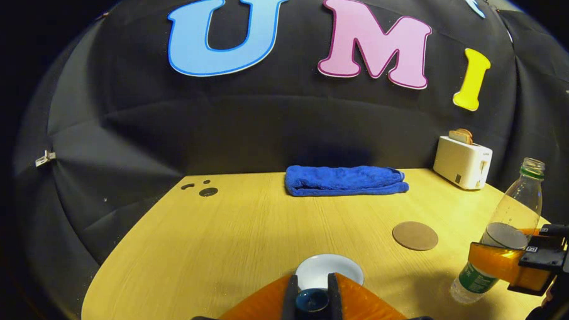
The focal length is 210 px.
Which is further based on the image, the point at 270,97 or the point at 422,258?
the point at 270,97

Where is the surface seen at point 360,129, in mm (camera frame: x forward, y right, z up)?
(589, 228, 110)

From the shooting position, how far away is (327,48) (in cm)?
46.4

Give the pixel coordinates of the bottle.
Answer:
[506, 231]

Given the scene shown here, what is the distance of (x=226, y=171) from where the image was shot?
0.663m

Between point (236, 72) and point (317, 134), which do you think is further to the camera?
point (317, 134)

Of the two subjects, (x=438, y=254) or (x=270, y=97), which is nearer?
(x=438, y=254)

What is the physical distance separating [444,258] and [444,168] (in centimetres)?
47.8

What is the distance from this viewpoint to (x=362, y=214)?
414 millimetres

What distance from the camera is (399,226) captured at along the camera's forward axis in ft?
1.132

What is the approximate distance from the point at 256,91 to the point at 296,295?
0.529 meters

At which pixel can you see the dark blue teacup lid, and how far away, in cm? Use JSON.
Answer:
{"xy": [312, 301], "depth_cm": 9.2}

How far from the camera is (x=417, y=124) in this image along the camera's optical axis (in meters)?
0.567

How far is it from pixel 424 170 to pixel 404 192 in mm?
244

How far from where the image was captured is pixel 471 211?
0.345 meters

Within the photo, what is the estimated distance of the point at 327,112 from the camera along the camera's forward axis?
0.563 m

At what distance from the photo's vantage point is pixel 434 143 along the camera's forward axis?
0.590 metres

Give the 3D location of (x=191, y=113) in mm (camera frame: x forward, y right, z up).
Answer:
(539, -274, 160)

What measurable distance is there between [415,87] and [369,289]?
0.626 meters

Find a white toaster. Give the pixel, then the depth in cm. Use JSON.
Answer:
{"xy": [463, 161], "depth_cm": 45.6}

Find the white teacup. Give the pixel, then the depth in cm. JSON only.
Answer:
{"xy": [329, 268], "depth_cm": 22.4}

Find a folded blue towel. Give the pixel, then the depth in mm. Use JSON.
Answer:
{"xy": [346, 180], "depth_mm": 583}

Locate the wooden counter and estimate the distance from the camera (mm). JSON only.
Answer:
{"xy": [220, 249], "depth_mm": 321}
